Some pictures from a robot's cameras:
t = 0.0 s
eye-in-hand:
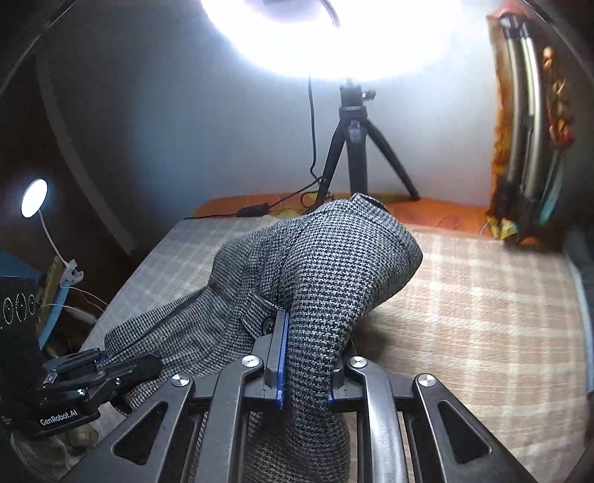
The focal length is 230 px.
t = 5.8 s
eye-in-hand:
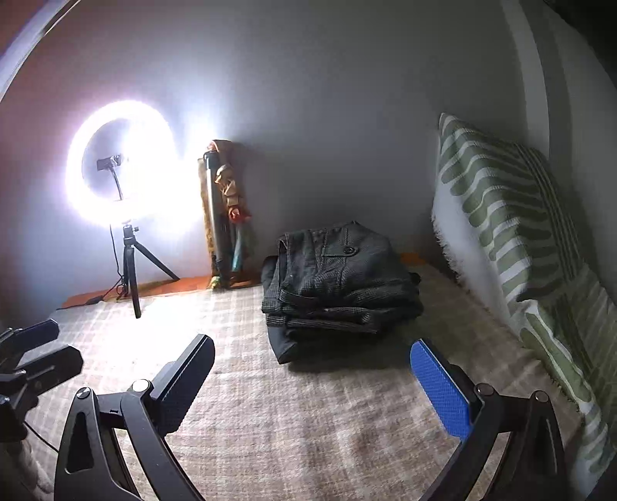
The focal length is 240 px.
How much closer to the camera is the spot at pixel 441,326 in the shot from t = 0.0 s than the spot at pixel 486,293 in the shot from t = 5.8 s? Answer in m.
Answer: 0.254
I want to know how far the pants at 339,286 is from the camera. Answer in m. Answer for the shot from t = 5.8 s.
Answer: 0.346
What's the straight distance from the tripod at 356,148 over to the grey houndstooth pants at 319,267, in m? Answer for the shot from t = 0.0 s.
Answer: 0.179
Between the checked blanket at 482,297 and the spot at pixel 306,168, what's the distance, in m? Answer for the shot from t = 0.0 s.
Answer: 0.327
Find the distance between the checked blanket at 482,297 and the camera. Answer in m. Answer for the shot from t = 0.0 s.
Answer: 0.176
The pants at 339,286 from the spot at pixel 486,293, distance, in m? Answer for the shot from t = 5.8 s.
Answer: 0.369
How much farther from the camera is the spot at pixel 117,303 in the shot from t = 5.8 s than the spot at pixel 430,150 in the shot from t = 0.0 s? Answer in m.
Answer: 0.203
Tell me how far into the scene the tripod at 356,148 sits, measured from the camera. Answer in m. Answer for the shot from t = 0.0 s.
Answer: 0.227
